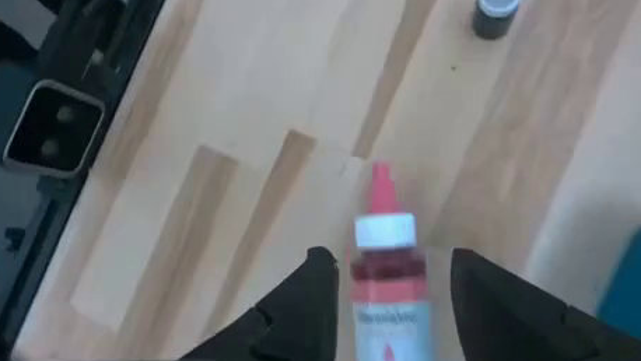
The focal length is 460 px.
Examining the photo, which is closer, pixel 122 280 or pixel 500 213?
pixel 500 213

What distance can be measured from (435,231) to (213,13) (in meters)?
0.169

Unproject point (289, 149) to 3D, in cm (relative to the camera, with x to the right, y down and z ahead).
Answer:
(-1.6, -1.6, 23.9)

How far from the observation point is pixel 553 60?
215mm

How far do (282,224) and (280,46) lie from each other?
0.095 m

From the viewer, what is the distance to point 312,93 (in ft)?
0.786

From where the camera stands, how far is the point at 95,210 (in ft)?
0.852

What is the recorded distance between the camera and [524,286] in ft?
0.263

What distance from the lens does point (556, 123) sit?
0.697 feet

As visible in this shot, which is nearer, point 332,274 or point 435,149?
point 332,274

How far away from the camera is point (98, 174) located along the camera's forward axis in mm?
261

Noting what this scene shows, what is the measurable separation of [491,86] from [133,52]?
0.196 m

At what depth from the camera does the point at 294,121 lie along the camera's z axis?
24.0 centimetres

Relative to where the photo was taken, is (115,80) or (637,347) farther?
(115,80)

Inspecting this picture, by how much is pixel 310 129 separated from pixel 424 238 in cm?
8.1

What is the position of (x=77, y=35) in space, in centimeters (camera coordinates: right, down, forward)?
(-11.9, -7.1, 23.2)

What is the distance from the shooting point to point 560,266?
207 mm

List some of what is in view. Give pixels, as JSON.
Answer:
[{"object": "red food coloring bottle", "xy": [388, 318]}]
